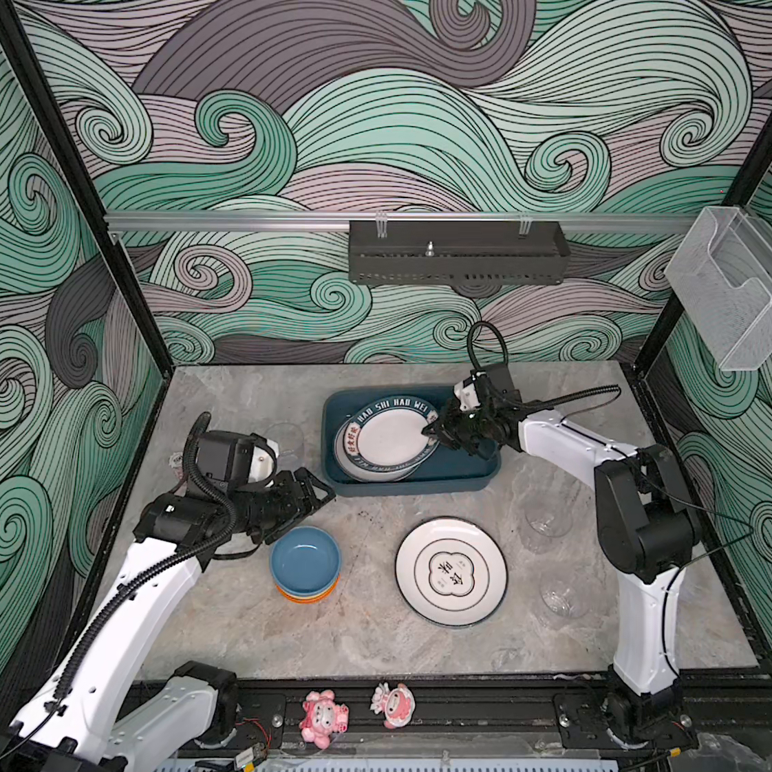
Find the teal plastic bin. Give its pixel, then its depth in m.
(452, 471), 1.007 m
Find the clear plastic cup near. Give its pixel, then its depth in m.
(565, 596), 0.851 m
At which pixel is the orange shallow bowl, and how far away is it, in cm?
(291, 596), 80.9 cm
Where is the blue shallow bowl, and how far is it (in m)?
(301, 562), 0.840 m
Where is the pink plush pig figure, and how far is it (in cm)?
(323, 717), 72.2 cm
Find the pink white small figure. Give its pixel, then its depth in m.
(397, 706), 0.733 m
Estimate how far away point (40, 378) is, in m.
0.832
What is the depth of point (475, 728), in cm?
75.1
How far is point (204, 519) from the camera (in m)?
0.519
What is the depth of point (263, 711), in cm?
75.4
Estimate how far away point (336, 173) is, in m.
0.936
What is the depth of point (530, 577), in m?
0.909
